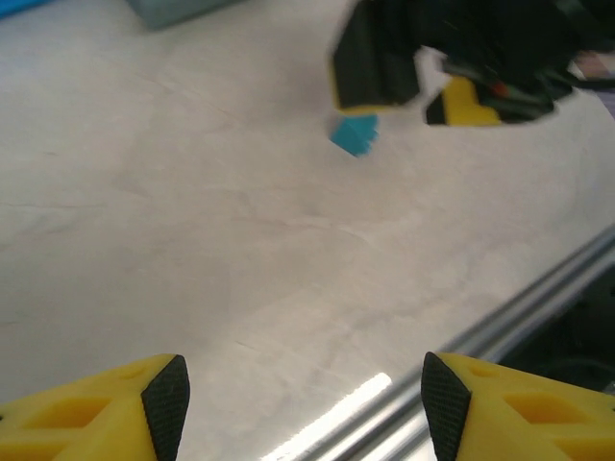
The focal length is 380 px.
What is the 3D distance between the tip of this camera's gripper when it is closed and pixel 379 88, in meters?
0.15

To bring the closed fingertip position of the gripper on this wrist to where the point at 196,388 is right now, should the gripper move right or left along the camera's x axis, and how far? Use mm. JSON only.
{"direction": "left", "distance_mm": 69}

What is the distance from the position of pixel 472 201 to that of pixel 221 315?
0.817 feet

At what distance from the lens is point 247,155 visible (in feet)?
0.99

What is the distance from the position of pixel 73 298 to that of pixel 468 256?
0.31m

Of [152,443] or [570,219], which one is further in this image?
[570,219]

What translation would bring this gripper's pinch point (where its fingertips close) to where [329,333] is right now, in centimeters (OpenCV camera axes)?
(1.9, 4.0, 18.4)

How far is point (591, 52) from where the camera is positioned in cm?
16.3

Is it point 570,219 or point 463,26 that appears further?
point 570,219

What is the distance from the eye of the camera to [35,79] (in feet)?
0.89

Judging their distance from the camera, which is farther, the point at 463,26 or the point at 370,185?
the point at 370,185

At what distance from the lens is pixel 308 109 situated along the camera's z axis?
13.05 inches

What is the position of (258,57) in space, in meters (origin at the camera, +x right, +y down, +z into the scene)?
(-0.039, -0.155, 0.333)

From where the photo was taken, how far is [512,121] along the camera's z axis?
239 millimetres

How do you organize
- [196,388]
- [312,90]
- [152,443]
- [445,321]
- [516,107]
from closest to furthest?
[152,443] < [516,107] < [196,388] < [445,321] < [312,90]

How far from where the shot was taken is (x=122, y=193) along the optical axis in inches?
10.47

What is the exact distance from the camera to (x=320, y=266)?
29.0 cm

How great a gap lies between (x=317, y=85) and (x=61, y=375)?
0.967 ft

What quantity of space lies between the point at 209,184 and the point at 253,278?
0.08 meters

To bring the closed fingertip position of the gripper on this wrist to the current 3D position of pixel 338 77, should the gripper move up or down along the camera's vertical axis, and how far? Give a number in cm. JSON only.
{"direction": "up", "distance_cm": 12.5}

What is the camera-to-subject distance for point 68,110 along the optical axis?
0.27m

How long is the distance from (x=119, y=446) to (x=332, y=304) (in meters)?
0.23

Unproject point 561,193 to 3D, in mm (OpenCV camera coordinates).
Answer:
(270, -40, 388)

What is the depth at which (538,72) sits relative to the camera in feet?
0.59

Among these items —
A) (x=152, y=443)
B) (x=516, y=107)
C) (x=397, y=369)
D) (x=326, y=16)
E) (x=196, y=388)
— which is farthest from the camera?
(x=326, y=16)

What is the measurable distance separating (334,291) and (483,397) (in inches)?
8.75

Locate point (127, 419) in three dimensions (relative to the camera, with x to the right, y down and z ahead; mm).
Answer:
(-29, 32, 63)
